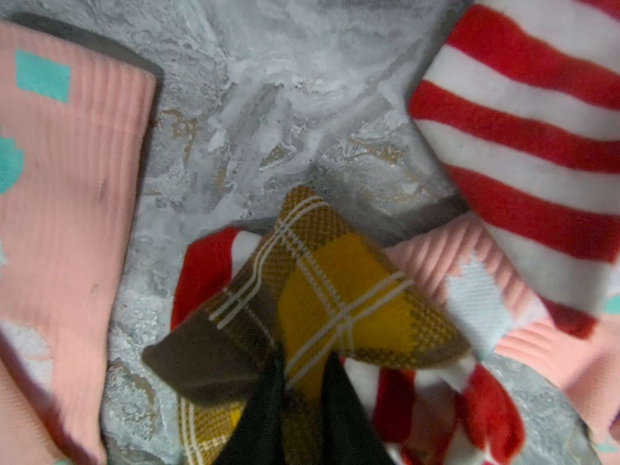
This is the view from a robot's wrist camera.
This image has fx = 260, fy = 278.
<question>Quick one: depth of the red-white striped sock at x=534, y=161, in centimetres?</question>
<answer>9.3 cm</answer>
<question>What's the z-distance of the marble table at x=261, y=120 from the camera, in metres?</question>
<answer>0.119 m</answer>
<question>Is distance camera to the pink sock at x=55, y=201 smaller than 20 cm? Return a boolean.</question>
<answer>True</answer>
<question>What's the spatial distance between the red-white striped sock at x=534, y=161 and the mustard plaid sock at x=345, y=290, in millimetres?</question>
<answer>81 mm</answer>
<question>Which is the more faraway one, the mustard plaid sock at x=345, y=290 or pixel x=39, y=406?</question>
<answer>Pixel x=39, y=406</answer>
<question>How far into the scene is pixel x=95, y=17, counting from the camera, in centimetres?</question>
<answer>11.6 cm</answer>
